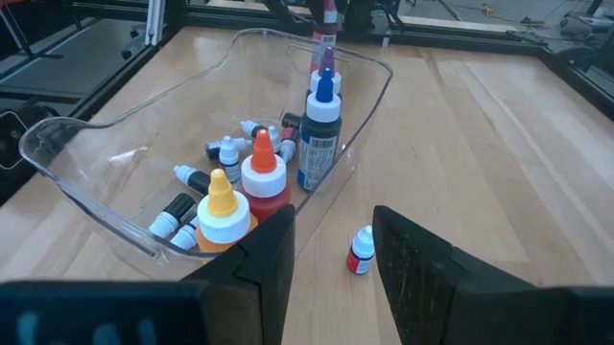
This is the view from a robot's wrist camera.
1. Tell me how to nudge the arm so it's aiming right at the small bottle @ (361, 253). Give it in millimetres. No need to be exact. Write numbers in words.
twenty-nine millimetres to the right and eighty-one millimetres down
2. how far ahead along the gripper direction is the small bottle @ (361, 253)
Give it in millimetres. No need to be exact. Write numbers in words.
ninety-eight millimetres
